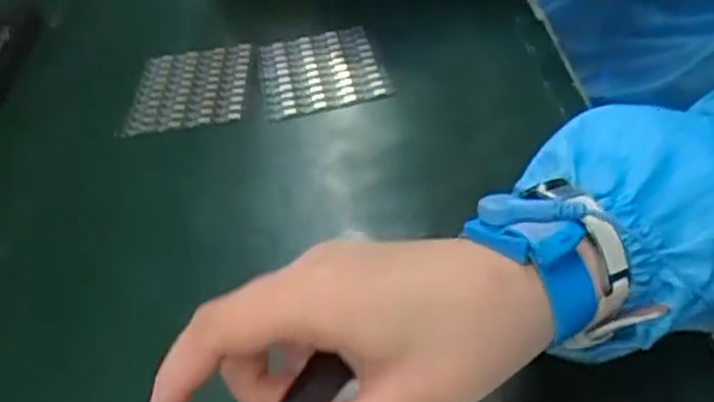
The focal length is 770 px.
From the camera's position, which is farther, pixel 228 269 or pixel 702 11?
pixel 702 11

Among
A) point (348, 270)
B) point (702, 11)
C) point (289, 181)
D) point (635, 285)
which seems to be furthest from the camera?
point (702, 11)

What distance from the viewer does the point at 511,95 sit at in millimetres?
480

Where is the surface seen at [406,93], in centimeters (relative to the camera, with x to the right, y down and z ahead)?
(3.1, -6.9, 49.0)

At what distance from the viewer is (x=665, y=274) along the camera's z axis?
274mm

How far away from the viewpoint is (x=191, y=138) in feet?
1.586

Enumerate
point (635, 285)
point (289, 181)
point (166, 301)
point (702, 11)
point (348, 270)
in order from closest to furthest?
point (348, 270), point (635, 285), point (166, 301), point (289, 181), point (702, 11)

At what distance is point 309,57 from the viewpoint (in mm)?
539

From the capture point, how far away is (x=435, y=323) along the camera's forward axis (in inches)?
9.57

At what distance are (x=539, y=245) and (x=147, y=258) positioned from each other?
0.761 ft

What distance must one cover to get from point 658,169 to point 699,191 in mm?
17

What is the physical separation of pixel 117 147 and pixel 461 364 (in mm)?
315

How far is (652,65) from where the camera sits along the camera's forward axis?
0.708 metres

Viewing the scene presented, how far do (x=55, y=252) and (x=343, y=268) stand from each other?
238mm

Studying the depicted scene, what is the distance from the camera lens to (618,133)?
12.17 inches

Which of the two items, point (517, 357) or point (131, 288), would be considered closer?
point (517, 357)

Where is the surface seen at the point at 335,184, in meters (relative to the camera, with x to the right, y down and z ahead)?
(-0.012, -0.010, 0.438)

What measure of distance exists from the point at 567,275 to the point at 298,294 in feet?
0.296

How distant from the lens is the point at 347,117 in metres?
0.481

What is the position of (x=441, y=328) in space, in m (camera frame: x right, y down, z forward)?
(0.026, 0.040, 0.244)

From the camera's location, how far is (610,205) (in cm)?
28.0

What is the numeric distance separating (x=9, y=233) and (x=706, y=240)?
1.155ft

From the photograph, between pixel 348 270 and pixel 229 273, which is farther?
pixel 229 273
